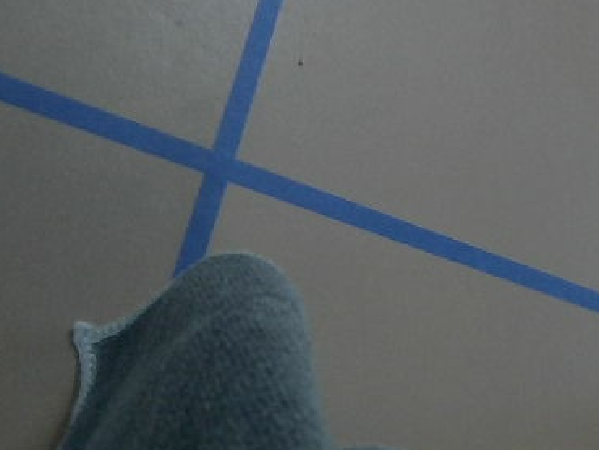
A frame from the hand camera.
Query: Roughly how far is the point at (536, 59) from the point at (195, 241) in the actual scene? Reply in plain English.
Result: The point at (536, 59) and the point at (195, 241) sit about 20.4cm from each other.
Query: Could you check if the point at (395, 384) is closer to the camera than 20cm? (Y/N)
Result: N.
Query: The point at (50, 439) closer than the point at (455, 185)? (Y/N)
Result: Y.
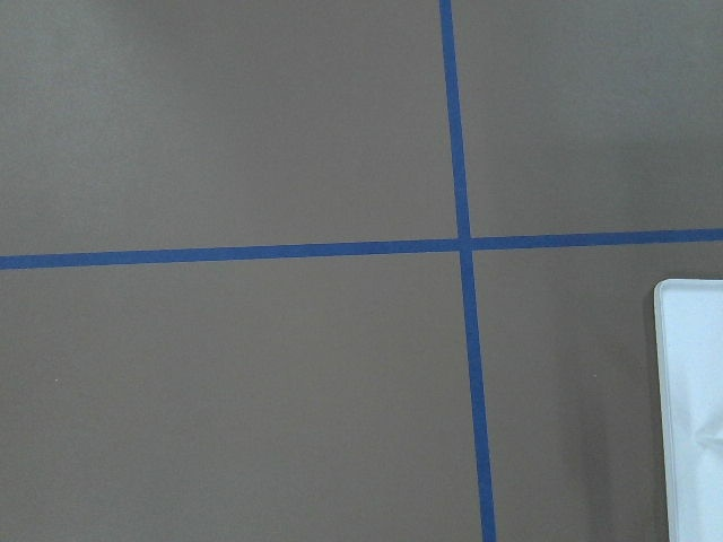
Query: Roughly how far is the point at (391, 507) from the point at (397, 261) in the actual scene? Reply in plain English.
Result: The point at (391, 507) and the point at (397, 261) sit about 18.2cm from each other.
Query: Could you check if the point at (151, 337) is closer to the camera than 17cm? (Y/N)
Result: N.
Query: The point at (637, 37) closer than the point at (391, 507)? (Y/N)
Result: N.
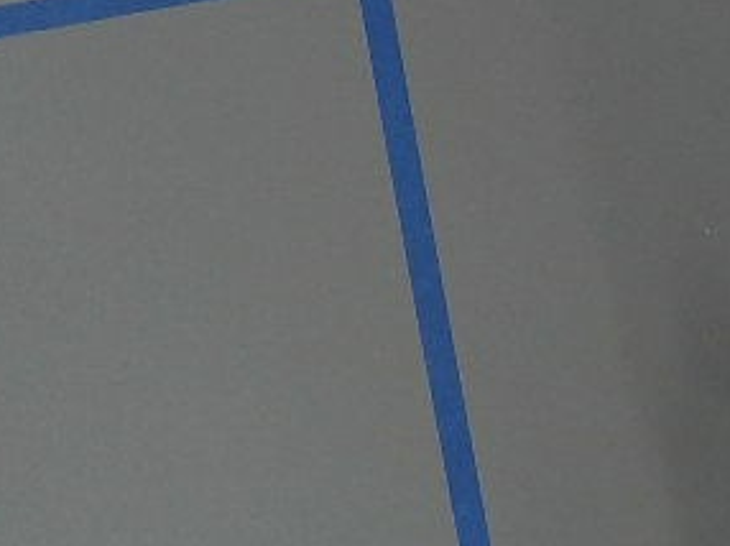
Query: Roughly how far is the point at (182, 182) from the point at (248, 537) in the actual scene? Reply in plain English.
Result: The point at (182, 182) and the point at (248, 537) sit about 11.7cm from each other.
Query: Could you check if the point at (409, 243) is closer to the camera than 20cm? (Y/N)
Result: N.
